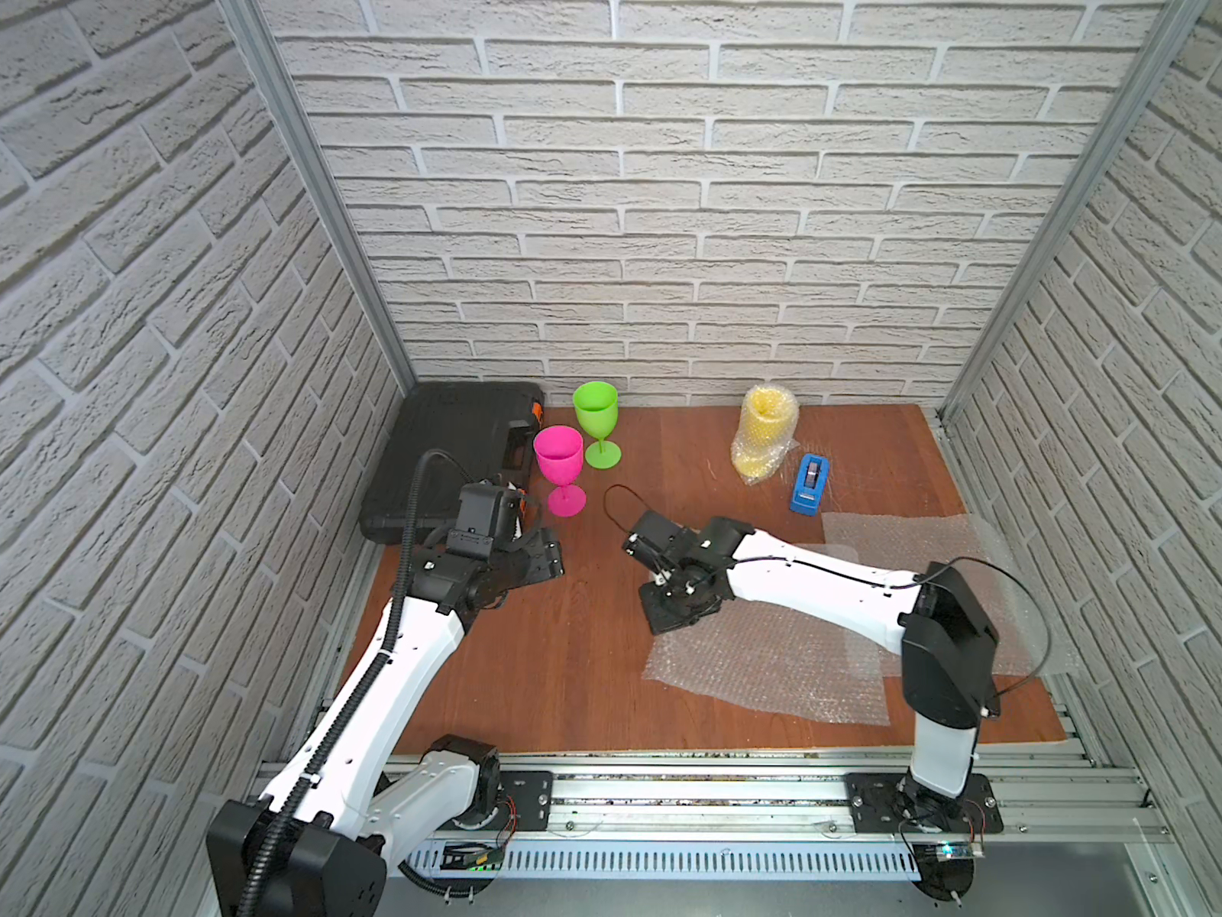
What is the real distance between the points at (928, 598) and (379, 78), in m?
0.962
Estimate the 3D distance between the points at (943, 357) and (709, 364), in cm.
49.0
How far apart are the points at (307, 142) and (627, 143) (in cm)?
47.5
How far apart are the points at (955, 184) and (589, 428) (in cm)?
73.3
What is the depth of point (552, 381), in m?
1.212
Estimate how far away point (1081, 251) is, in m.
0.885
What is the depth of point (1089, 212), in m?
0.872
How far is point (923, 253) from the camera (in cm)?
98.4
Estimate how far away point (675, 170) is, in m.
0.874
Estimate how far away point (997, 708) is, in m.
0.824
